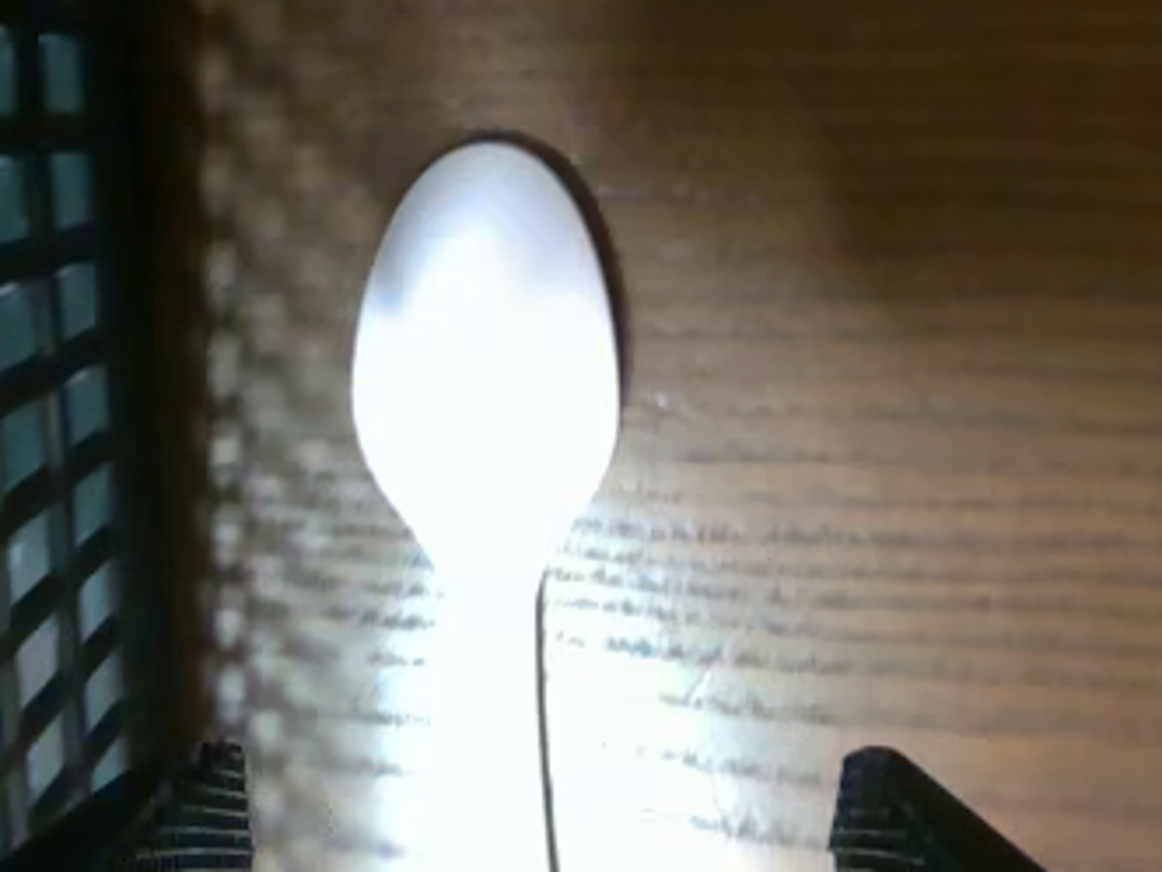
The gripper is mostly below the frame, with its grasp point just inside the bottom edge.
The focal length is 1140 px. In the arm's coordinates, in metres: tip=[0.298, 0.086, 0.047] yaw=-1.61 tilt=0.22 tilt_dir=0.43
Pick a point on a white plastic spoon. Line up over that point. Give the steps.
White plastic spoon: pixel (491, 386)
Going straight down, the gripper lands at: (579, 568)
Offset right in the picture ≈ -0.011 m
Offset up in the picture ≈ 0.026 m
Picture right, in the arm's axes = (cos(yaw), sin(yaw)) = (cos(-1.61), sin(-1.61)) = (-0.039, -0.999)
Picture up, in the arm's axes = (-sin(yaw), cos(yaw)) = (0.999, -0.039)
Move = offset right × picture right + offset up × picture up = -0.011 × (-0.039, -0.999) + 0.026 × (0.999, -0.039) = (0.026, 0.010) m
Goal = tip + move = (0.298, 0.086) + (0.026, 0.010) = (0.324, 0.096) m
Length of the move = √(0.026² + 0.010²) = 0.028 m
Lined up before moving (within 0.02 m)? 0.028 ≥ 0.02, so no
